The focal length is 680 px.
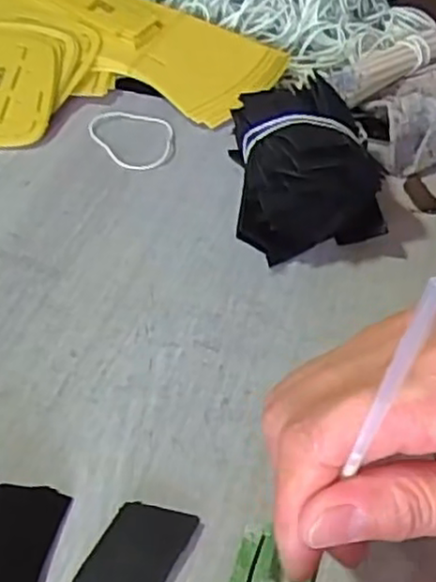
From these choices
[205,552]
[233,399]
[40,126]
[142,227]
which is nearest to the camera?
[205,552]

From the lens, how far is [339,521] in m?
0.175

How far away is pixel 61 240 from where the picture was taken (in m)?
0.345

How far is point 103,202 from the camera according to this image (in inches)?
14.40

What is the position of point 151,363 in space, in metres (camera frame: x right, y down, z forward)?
(-0.028, 0.031, 0.290)

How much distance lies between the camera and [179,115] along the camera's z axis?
0.417 meters

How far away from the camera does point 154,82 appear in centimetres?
43.0

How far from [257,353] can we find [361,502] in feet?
0.412

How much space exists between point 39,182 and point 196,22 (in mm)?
158

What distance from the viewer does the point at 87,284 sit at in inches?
12.67

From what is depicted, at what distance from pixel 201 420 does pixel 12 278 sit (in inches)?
4.66

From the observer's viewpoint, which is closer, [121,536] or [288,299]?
[121,536]

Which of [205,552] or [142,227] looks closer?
[205,552]

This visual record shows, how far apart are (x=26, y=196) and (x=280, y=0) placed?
0.219m

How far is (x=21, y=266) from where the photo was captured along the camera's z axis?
331 millimetres

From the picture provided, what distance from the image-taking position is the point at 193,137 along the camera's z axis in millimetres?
409

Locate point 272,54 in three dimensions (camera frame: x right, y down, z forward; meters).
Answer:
(0.035, -0.144, 0.449)

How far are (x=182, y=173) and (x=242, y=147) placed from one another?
0.042 metres

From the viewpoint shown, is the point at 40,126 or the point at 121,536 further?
the point at 40,126

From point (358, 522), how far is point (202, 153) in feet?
0.873

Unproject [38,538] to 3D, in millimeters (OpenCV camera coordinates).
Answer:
(-61, 85, 227)

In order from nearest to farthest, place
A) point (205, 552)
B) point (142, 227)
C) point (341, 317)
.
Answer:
1. point (205, 552)
2. point (341, 317)
3. point (142, 227)

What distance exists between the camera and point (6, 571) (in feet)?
0.704
